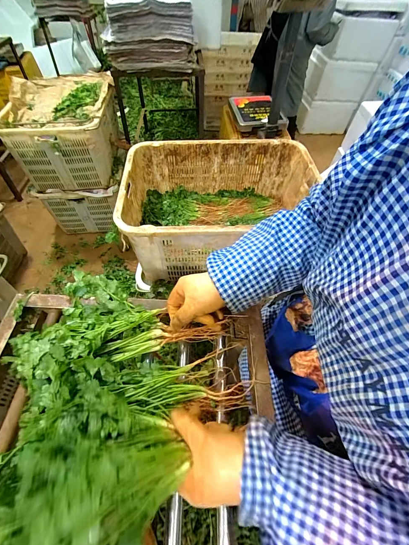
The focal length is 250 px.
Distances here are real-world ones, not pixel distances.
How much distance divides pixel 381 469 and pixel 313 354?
0.630ft

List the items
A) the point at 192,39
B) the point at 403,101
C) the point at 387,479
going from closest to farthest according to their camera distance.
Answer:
the point at 403,101 < the point at 387,479 < the point at 192,39

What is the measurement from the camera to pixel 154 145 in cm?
93.2

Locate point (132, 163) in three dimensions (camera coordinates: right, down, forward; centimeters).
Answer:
(-27.1, -41.5, 89.0)

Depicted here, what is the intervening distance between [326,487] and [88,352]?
1.029ft

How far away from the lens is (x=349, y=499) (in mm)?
252

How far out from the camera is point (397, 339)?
186 millimetres

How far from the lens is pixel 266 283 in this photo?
374 mm

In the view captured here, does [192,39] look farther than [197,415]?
Yes

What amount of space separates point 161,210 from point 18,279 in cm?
99.6

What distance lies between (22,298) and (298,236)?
1.578 feet

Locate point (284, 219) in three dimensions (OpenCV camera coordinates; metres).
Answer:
(0.121, -0.084, 0.377)

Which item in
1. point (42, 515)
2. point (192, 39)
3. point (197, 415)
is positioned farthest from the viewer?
point (192, 39)

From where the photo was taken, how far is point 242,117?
59.31 inches

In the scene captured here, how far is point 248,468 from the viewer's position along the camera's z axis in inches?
10.88

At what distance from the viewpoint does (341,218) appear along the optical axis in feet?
0.81

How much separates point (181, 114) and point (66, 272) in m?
1.76

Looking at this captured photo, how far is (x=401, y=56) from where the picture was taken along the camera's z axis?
71.51 inches

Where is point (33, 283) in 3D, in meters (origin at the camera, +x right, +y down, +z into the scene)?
(-0.962, 0.049, 1.399)

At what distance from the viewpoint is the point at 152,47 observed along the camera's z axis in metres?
1.12

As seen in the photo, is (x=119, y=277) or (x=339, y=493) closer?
(x=339, y=493)

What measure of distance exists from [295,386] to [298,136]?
2643mm

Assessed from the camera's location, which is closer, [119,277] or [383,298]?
[383,298]
